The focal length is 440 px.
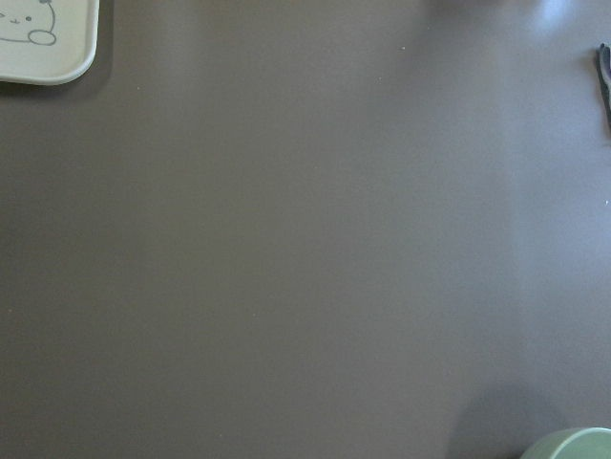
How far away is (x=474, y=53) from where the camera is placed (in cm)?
44.7

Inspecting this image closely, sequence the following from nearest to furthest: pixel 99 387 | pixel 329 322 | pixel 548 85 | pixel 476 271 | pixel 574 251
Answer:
pixel 99 387 → pixel 329 322 → pixel 476 271 → pixel 574 251 → pixel 548 85

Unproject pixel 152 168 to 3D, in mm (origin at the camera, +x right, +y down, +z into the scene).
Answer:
(-113, -47, 328)

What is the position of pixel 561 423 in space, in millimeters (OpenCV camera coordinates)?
(225, 168, 389)

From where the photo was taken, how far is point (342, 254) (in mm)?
360

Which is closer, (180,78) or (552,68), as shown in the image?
(180,78)

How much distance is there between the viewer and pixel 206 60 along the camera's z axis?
35.9cm

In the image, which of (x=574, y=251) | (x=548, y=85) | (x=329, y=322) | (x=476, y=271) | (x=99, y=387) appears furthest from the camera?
(x=548, y=85)

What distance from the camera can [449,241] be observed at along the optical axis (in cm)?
39.2

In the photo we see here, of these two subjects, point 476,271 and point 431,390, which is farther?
point 476,271

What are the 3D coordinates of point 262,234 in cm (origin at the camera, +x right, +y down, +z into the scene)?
(-3.4, 0.2, 34.3)

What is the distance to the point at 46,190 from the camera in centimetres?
30.4

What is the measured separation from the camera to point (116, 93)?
33.2 centimetres

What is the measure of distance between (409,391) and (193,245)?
203 mm

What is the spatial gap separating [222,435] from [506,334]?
0.254 m

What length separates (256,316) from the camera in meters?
0.329

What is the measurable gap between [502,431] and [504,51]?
1.207ft

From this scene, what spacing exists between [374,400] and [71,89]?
324mm

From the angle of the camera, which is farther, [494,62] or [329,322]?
[494,62]

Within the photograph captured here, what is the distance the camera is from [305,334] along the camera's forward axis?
0.337 metres

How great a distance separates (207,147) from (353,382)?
0.697 feet

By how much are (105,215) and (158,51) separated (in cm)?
13.8

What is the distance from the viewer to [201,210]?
33.3 centimetres
